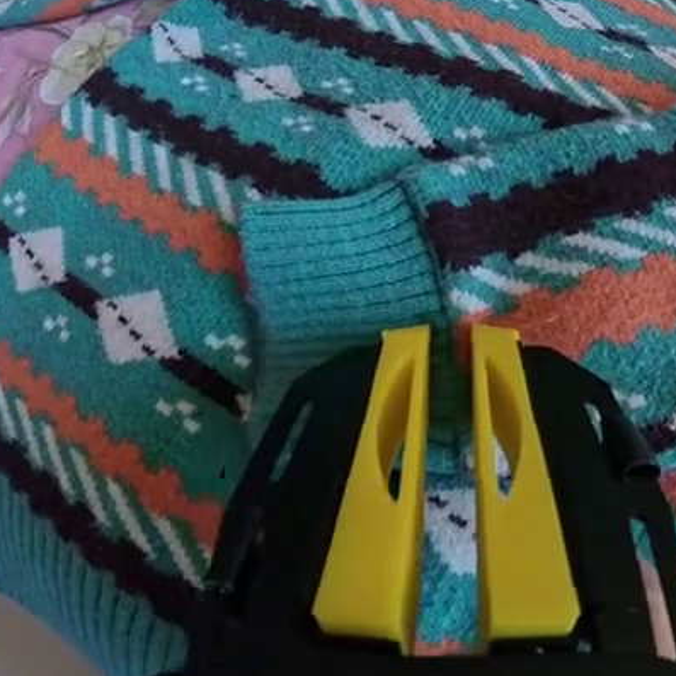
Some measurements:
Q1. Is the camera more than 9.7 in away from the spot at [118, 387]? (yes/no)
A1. No

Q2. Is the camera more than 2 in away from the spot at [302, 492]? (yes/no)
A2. Yes

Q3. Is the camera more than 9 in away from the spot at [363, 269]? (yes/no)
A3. No

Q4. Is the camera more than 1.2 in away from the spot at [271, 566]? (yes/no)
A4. Yes

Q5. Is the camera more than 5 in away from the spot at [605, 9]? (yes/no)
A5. Yes

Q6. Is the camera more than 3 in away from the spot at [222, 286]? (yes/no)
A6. Yes

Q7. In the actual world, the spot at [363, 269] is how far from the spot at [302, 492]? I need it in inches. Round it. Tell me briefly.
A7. Straight line: 4 in.

